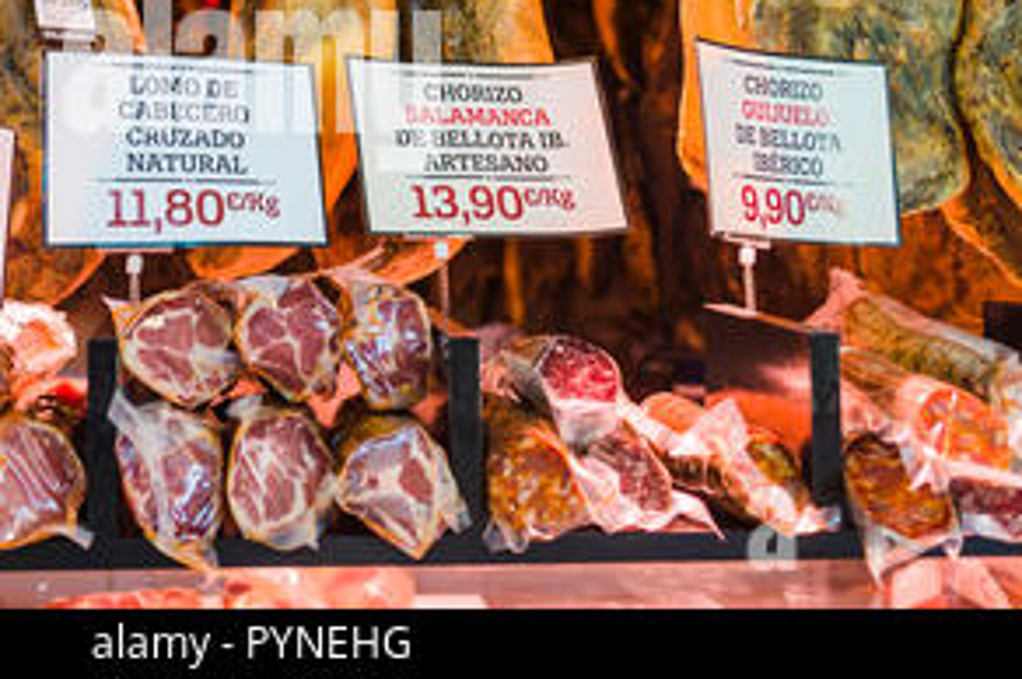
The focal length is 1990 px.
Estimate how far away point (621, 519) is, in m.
1.464
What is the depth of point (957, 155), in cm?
163.9
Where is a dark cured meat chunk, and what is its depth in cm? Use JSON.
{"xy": [173, 477], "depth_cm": 141.9}
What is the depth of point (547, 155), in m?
1.581
